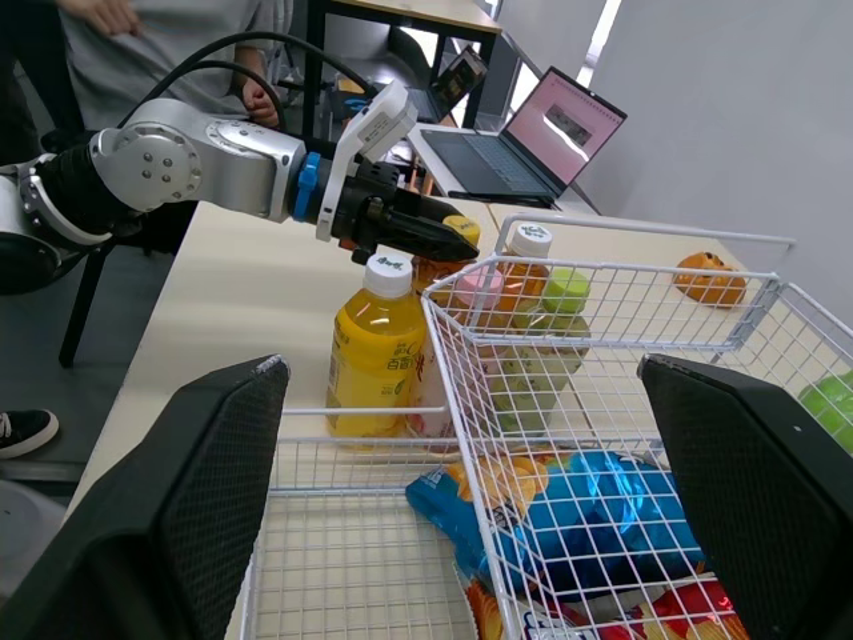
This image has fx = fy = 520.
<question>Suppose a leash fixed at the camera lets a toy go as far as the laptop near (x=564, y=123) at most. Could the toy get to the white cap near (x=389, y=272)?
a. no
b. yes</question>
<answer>b</answer>
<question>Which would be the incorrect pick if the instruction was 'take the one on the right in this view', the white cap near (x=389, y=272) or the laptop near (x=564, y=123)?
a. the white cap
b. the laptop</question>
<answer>a</answer>
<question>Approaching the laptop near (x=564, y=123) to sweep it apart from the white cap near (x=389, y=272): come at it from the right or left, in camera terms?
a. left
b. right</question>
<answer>a</answer>
